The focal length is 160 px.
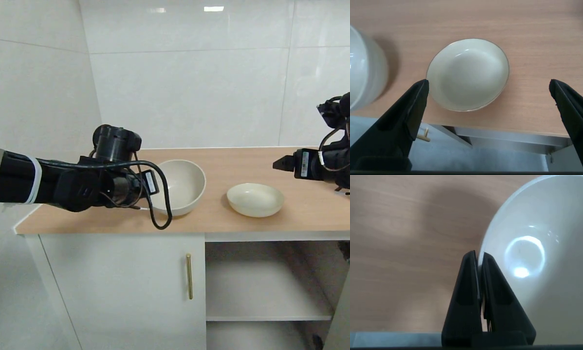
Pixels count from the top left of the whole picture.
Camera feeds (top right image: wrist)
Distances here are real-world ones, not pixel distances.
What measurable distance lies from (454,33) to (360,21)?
291 mm

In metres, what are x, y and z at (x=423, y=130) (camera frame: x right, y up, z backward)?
(-0.118, -0.118, -0.449)

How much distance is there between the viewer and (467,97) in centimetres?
26.7

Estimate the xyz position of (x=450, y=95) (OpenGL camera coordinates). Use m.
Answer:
(-0.026, -0.013, -0.274)

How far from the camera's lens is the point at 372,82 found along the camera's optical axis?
26.9 centimetres

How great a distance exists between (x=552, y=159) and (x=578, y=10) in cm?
63.9

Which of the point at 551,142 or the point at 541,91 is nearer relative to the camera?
the point at 541,91

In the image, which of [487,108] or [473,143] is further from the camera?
[473,143]

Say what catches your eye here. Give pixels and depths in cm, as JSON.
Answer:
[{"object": "smaller shallow cream bowl", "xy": [468, 73], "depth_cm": 29.0}]

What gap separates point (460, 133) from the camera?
2.035ft

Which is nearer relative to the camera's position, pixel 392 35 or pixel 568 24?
pixel 568 24

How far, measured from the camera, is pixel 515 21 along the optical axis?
32.2 centimetres

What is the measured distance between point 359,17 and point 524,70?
1.554 ft

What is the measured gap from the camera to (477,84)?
27.7 centimetres

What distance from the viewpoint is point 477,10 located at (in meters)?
0.368

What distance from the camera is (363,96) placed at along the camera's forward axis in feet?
0.846

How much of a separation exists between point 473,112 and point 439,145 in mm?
860

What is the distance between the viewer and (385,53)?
14.71 inches
